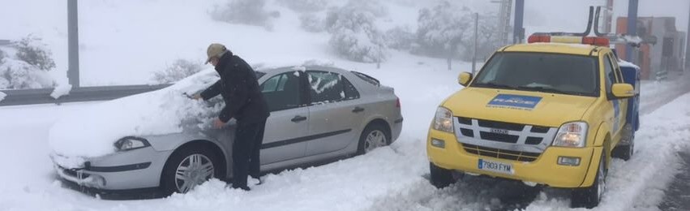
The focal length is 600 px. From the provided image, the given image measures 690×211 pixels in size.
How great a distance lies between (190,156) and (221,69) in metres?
0.90

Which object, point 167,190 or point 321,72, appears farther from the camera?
point 321,72

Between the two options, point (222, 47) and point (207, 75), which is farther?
point (207, 75)

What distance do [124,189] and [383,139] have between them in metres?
3.55

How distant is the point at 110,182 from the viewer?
18.2 feet

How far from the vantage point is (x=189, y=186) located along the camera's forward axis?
5.90 m

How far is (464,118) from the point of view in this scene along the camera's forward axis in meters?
5.80

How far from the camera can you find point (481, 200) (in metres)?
6.09

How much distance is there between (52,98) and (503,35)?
11.8 m

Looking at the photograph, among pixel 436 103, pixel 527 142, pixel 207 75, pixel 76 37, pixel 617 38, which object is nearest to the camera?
pixel 527 142

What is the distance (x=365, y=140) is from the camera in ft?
25.4

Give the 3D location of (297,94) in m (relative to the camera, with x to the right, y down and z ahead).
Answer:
(-0.54, -0.12, 6.89)

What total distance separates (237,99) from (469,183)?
2746 mm

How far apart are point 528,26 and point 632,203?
4106cm

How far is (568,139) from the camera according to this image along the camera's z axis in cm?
539

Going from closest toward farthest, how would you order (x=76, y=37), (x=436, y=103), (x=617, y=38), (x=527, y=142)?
(x=527, y=142), (x=617, y=38), (x=76, y=37), (x=436, y=103)

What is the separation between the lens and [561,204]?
227 inches

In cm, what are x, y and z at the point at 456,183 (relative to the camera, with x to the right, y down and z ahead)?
(123, 86, 667)

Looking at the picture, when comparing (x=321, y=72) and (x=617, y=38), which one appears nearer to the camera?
(x=321, y=72)

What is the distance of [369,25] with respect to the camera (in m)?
35.1

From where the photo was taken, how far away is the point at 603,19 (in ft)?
86.8

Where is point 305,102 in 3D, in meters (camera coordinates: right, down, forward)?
(-0.45, -0.03, 6.91)

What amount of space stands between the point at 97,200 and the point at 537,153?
408cm
